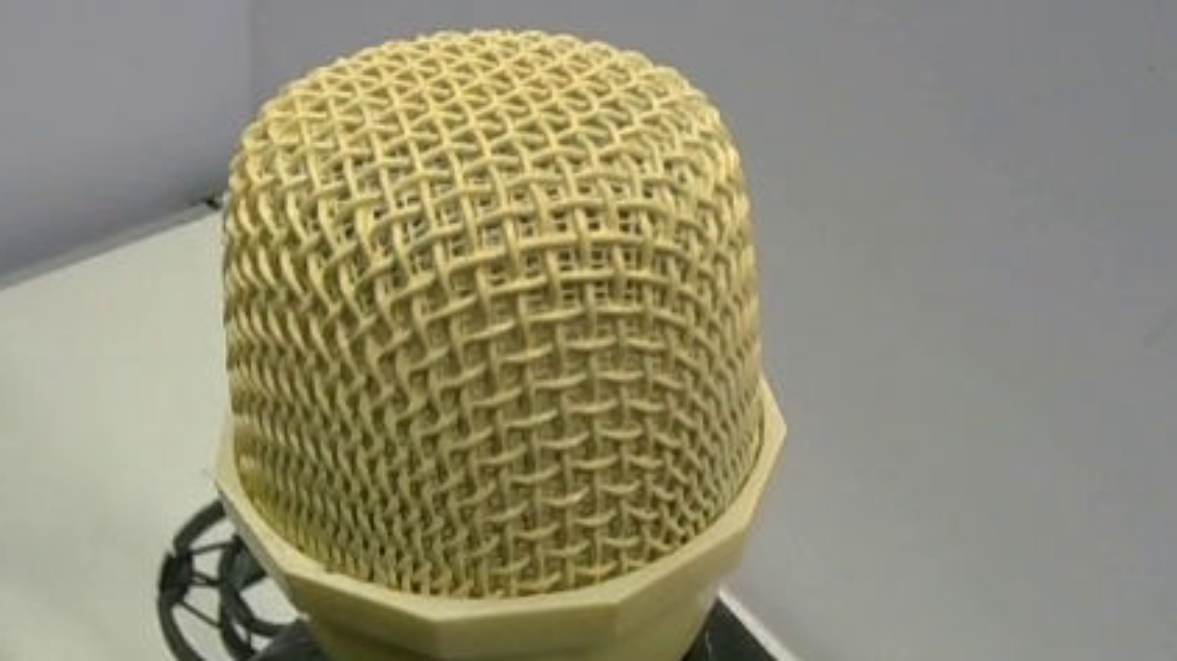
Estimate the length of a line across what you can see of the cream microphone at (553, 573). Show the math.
Physical size ≈ 3.9 cm
Opposite edges: (266, 567), (721, 578)
Size in pixels = √((721 - 266)² + (578 - 567)²) = 455 px
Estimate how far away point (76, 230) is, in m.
0.855
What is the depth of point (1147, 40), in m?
0.398
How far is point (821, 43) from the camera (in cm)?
49.6
